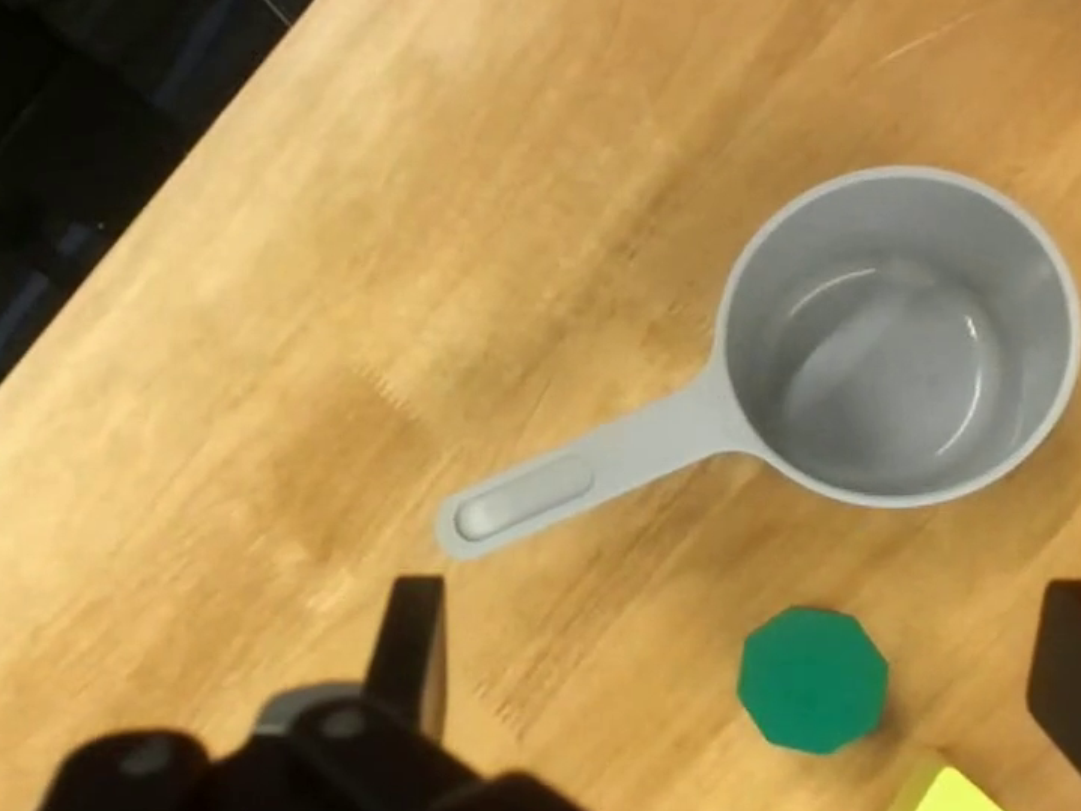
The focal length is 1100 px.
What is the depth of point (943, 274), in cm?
31.9
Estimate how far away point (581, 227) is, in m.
0.354
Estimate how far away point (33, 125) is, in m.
0.574
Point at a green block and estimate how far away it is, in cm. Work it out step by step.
Pixel: (811, 685)
Edges: (739, 671), (884, 690)
Size in pixels = sqrt((884 - 739)**2 + (690 - 671)**2) = 146 px
Actual size ~ 3.7 cm
Depth = focal length * actual size / size in pixels = 1100 * 3.7 / 146 = 27.9 cm
